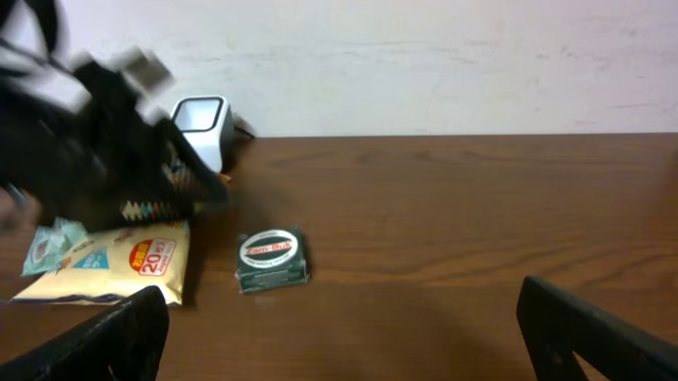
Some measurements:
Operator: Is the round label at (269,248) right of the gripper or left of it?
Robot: left
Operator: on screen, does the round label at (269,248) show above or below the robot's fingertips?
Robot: above
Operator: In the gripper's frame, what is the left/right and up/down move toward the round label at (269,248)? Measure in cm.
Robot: left by 6.4; down by 11.6
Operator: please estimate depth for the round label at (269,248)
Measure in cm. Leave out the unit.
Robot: 32.8
